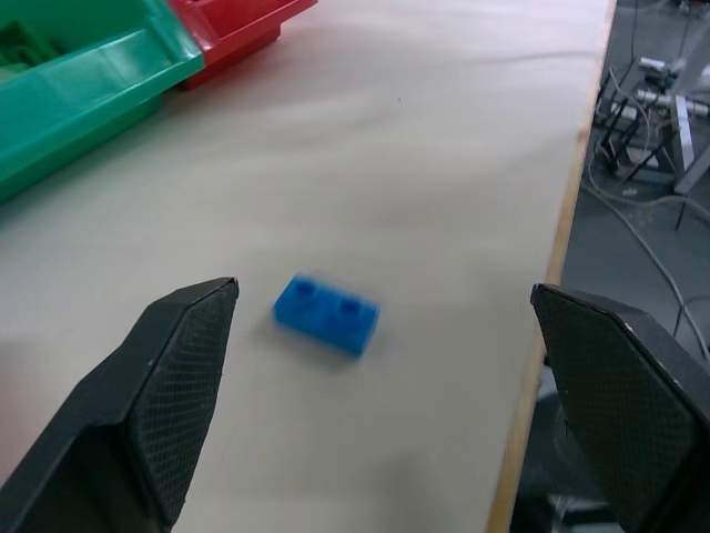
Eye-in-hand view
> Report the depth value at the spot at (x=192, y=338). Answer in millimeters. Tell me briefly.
The spot at (x=192, y=338) sits 74 millimeters from the camera.
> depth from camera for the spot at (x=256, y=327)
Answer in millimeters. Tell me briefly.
In camera coordinates, the spot at (x=256, y=327) has a depth of 143 millimeters.
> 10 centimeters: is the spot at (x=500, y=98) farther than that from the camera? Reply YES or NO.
YES.
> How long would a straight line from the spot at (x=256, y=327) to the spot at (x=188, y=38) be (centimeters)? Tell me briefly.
The estimated distance from the spot at (x=188, y=38) to the spot at (x=256, y=327) is 17.1 centimeters.
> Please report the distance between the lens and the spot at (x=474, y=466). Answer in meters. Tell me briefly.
The distance between the lens and the spot at (x=474, y=466) is 0.115 meters.
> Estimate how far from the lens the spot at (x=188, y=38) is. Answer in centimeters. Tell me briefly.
From the viewpoint of this photo, the spot at (x=188, y=38) is 22.6 centimeters away.
